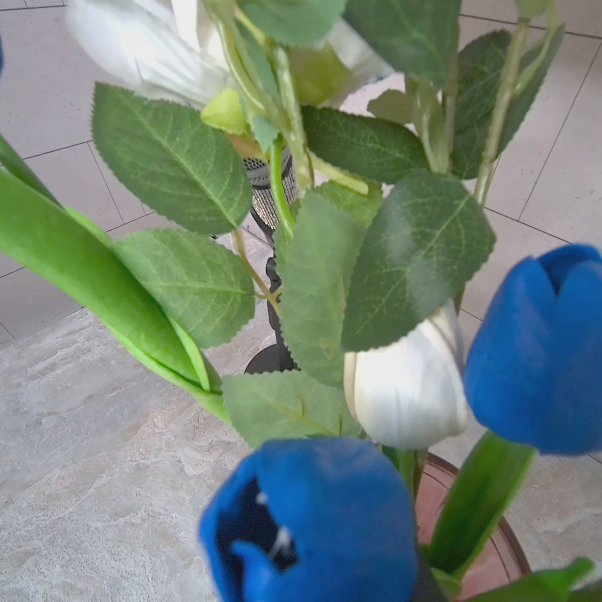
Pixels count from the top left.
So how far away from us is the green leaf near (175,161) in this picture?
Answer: 107 mm
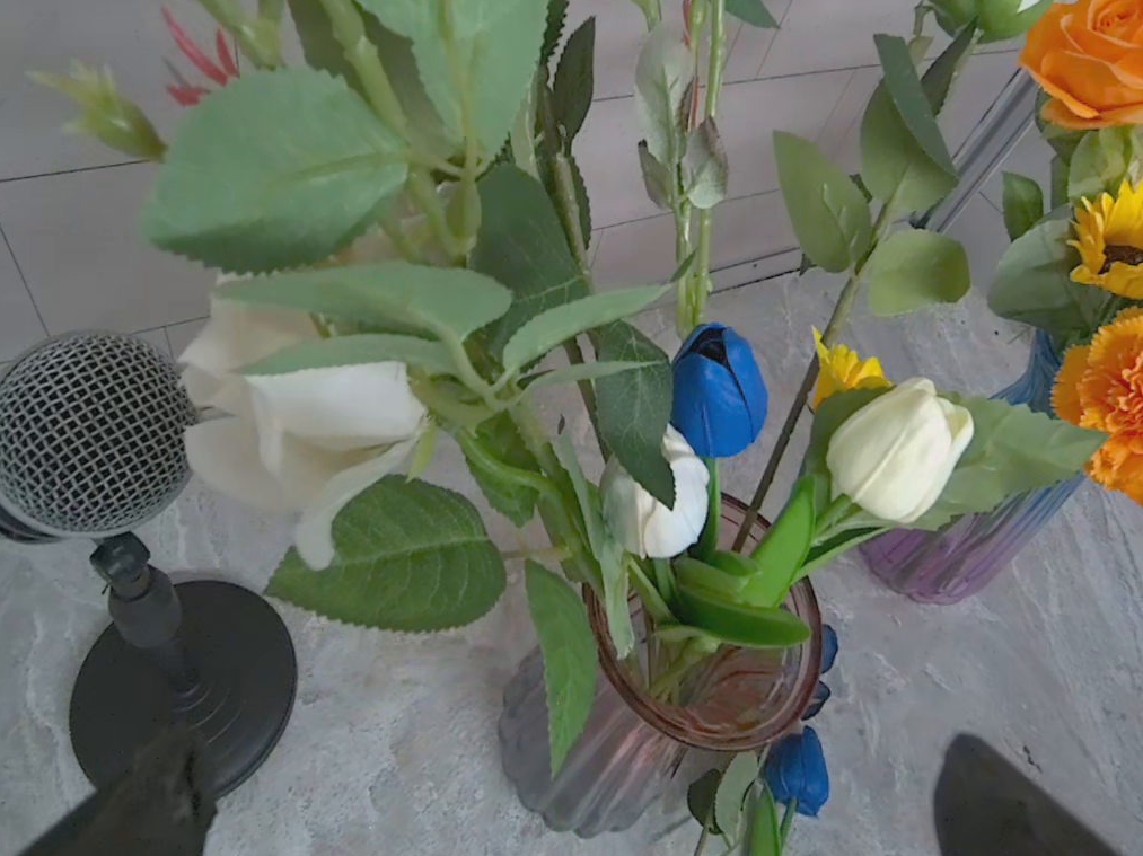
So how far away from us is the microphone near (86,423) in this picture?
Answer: 190 mm
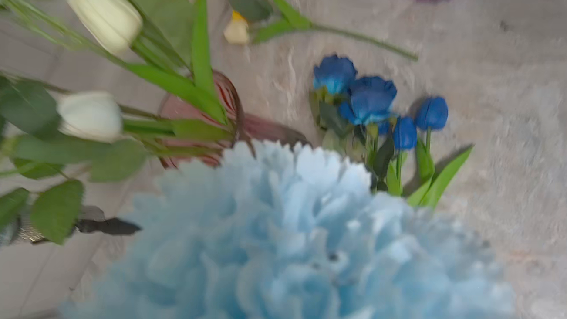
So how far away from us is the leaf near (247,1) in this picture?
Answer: 482 mm
